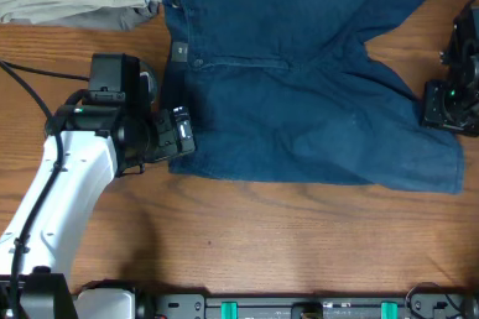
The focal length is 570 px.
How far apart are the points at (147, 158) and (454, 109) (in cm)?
42.3
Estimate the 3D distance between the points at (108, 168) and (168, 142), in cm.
19.2
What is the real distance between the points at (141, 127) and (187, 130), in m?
0.083
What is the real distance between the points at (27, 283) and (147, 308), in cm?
33.1
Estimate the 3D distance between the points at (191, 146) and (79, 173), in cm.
26.4
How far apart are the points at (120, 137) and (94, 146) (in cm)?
5.1
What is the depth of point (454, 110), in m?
0.770
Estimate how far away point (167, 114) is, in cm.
77.4
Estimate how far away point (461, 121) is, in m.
0.784
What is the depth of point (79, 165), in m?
0.537
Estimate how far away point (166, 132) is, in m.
0.771
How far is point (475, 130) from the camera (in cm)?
79.5
